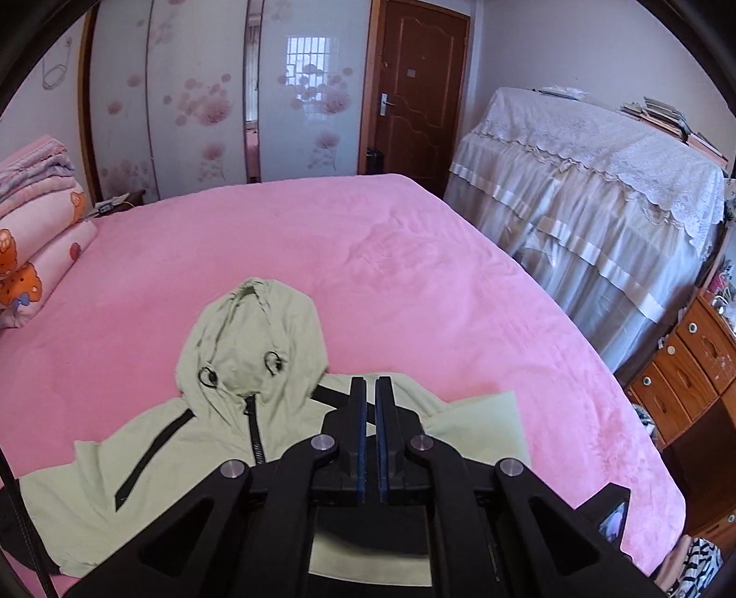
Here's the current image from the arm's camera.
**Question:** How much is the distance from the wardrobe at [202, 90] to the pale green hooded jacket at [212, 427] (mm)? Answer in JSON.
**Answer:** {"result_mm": 1978}

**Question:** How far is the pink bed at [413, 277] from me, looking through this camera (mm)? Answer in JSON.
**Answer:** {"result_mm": 671}

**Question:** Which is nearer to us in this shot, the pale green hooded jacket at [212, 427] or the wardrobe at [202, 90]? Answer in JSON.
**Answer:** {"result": "pale green hooded jacket"}

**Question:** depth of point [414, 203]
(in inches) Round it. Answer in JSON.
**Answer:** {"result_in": 42}

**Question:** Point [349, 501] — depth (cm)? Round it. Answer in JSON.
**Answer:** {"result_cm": 7}

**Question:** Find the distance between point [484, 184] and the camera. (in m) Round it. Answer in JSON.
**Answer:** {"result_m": 1.45}

